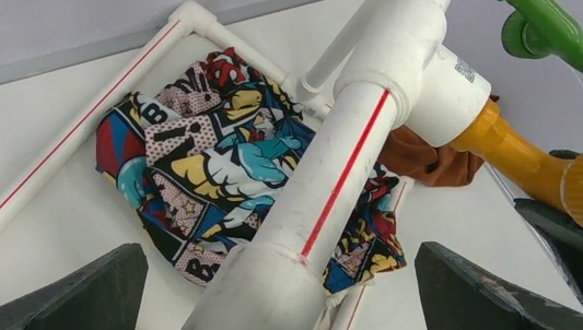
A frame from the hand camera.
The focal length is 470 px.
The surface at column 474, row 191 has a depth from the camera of 76 centimeters.
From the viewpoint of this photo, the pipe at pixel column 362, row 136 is 17 centimeters away.
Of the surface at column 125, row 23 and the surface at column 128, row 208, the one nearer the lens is the surface at column 128, row 208.
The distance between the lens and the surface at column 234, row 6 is 73 centimeters.
